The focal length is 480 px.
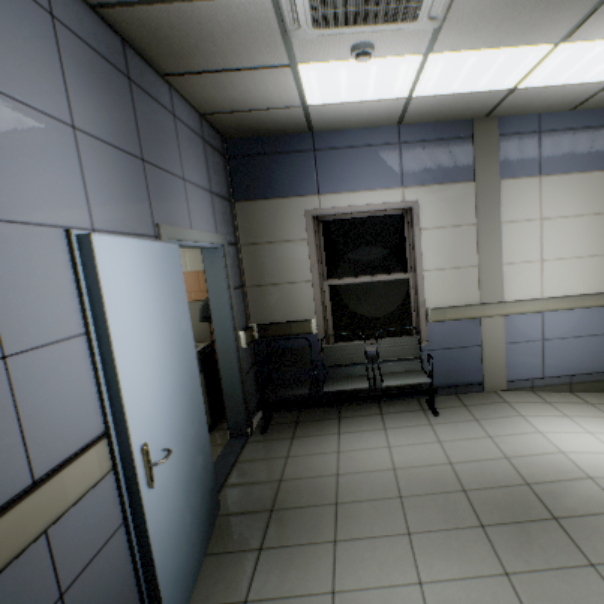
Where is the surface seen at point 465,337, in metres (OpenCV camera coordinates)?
(2.08, 0.46, 5.82)

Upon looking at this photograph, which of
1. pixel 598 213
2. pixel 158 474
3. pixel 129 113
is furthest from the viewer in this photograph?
pixel 598 213

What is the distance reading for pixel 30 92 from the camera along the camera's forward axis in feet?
7.52

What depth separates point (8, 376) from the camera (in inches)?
73.8

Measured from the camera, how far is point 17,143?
7.04ft

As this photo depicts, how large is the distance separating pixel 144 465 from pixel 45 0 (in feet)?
7.15

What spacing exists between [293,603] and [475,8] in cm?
369

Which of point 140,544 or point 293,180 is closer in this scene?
point 140,544

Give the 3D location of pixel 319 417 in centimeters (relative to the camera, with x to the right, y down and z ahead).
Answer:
(24, 140, 568)

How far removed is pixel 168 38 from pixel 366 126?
284 centimetres

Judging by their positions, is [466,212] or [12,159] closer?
[12,159]

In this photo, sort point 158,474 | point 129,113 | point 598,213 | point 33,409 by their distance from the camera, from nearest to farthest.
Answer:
point 33,409, point 158,474, point 129,113, point 598,213

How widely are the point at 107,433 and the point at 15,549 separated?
1.84 feet

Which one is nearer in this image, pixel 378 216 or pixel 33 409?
pixel 33 409

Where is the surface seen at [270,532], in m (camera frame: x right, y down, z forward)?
(-0.21, 1.64, 3.31)

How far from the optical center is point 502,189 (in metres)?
5.63

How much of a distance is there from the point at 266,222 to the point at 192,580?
13.4 ft

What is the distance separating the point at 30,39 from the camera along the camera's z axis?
2.35 m

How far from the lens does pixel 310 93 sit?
14.6ft

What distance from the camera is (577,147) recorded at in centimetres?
550

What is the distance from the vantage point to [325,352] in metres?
5.79

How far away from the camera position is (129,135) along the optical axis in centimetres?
324

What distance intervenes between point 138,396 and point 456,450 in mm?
3020
